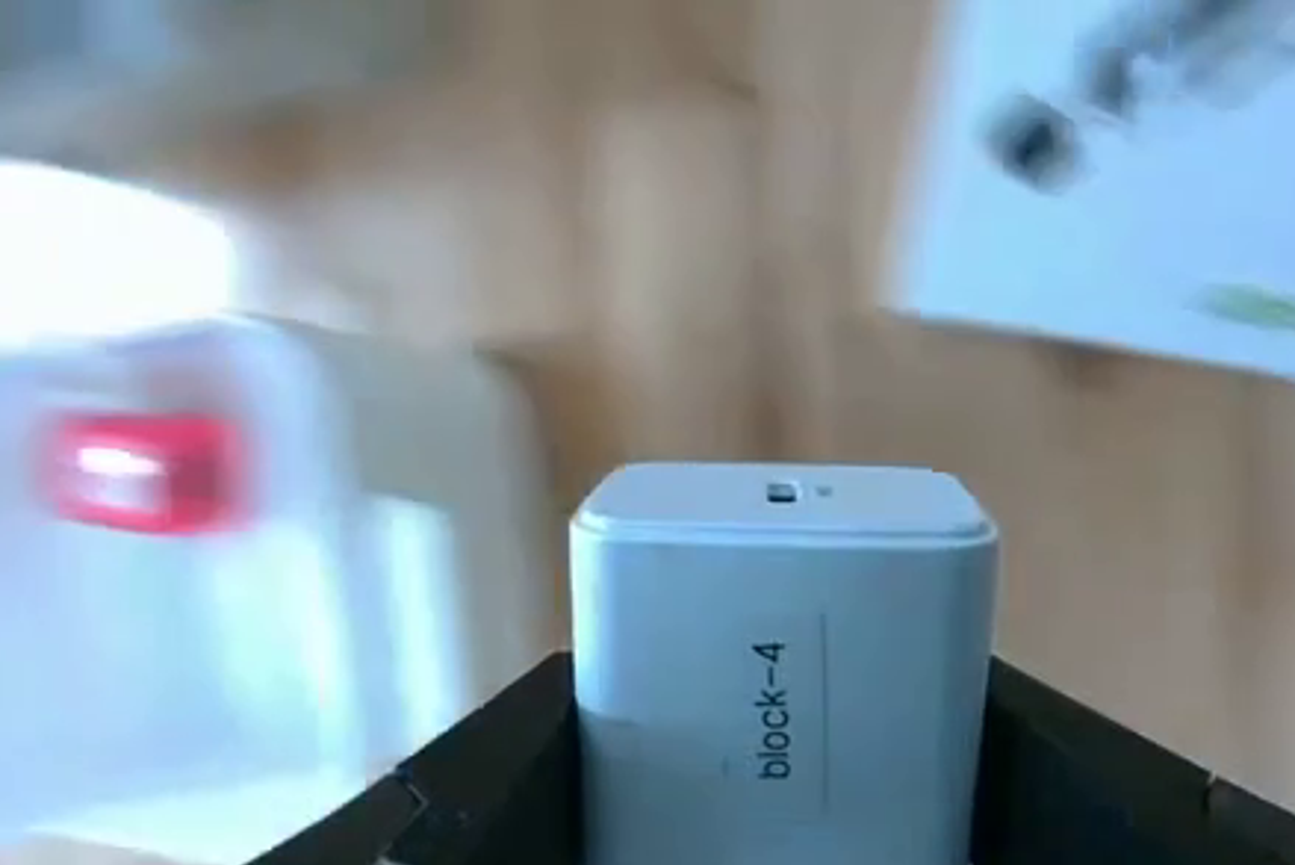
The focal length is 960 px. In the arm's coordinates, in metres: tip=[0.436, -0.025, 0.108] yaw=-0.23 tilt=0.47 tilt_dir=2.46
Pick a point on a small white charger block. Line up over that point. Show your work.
Small white charger block: at (780, 710)
Spot straight below the gripper: (792, 705)
Gap right in the picture ~ 0.008 m
Gap up in the picture ~ 0.007 m
Picture right, in the arm's axes = (cos(yaw), sin(yaw)) = (cos(-0.23), sin(-0.23)) = (0.974, -0.228)
Picture up, in the arm's axes = (-sin(yaw), cos(yaw)) = (0.228, 0.974)
Move = gap right * picture right + gap up * picture up = 0.008 * (0.974, -0.228) + 0.007 * (0.228, 0.974) = (0.009, 0.005) m
New position = tip + move = (0.436, -0.025) + (0.009, 0.005) = (0.445, -0.020) m
Length of the move = sqrt(0.009**2 + 0.005**2) = 0.010 m
Lined up before the move (within 0.02 m)? 0.010 < 0.02, so yes
